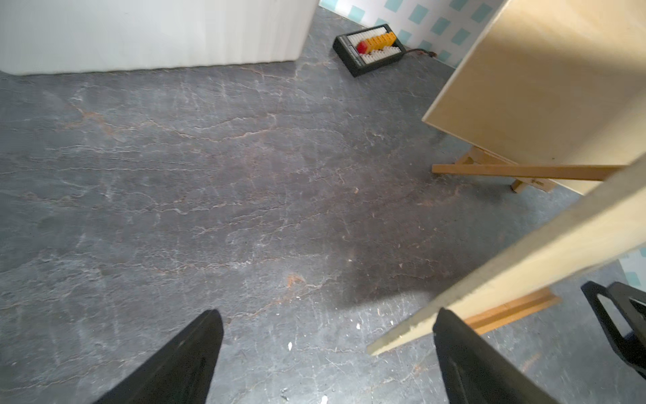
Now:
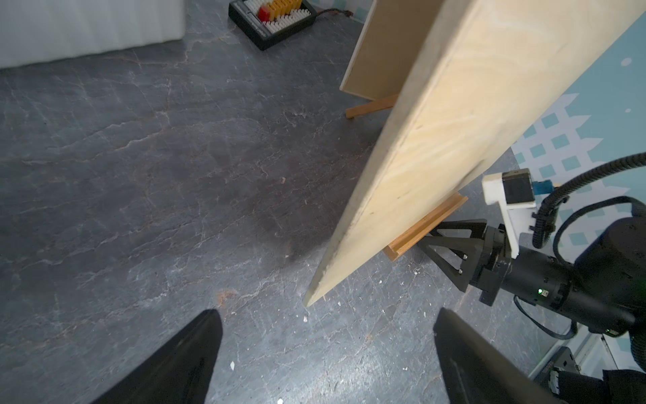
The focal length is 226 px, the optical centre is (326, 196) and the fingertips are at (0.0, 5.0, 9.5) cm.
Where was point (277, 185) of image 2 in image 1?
[350, 193]
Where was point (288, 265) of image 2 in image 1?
[350, 269]
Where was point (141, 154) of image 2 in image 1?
[252, 144]
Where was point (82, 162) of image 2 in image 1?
[213, 142]
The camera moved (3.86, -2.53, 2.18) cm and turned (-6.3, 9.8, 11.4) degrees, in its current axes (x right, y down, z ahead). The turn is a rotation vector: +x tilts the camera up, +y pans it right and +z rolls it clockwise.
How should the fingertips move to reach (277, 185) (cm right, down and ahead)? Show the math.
Same point in image 1: (350, 193)
Lens distortion: small
With the camera's turn undone = (350, 193) rotated by (6.3, -9.8, -11.4) degrees = (308, 167)
Disparity in x = 308 - 277 = 31 px
Pixels from centre = 308 - 326 = -18 px
Depth = (focal length * move right - pixels from centre * move ahead) / disparity = (226 * 3.86 - (-18) * 2.18) / 31 = (872.36 - (-39.24)) / 31 = 911.6 / 31 = 29.4 cm
Right of the camera = (x - centre x) * depth / focal length = (277 - 326) * 29.4 / 226 = -6.4 cm
Down from the camera = (y - centre y) * depth / focal length = (185 - 196) * 29.4 / 226 = -1.4 cm
From the fingertips = (right, down, depth) - fingertips = (-6.4, -1.4, 29.4) - (0.0, 5.0, 9.5) = (-6.4, -6.4, 19.9) cm
Is that point where the fingertips would close? no
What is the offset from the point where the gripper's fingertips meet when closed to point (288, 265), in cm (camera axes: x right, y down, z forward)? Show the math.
Same point in image 1: (350, 269)
Lens distortion: small
With the camera's turn undone = (350, 269) rotated by (6.3, -9.8, -11.4) degrees = (322, 240)
Disparity in x = 322 - 288 = 34 px
Pixels from centre = 322 - 326 = -4 px
Depth = (focal length * move right - pixels from centre * move ahead) / disparity = (226 * 3.86 - (-4) * 2.18) / 34 = (872.36 - (-8.72)) / 34 = 881.08 / 34 = 25.9 cm
Right of the camera: about -4.3 cm
Down from the camera: about 7.5 cm
From the fingertips = (right, down, depth) - fingertips = (-4.3, 7.5, 25.9) - (0.0, 5.0, 9.5) = (-4.3, 2.5, 16.4) cm
Is that point where the fingertips would close? no
